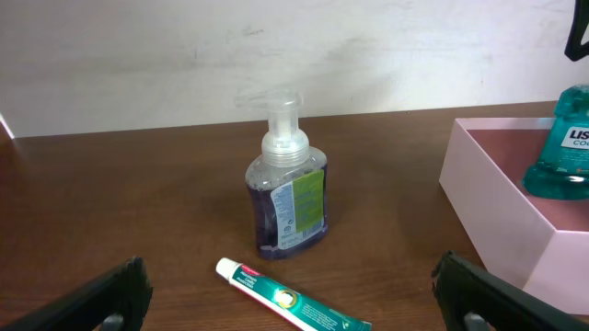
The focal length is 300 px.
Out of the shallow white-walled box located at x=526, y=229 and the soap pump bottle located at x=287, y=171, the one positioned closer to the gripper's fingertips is the soap pump bottle.
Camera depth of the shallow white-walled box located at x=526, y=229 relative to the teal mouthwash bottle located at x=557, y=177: closer.
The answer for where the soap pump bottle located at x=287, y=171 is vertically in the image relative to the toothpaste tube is up.
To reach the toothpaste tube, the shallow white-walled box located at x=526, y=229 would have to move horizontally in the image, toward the left.
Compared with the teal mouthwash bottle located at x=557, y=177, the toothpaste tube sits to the left in the photo.
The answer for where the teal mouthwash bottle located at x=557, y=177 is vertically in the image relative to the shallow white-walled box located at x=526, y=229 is up.
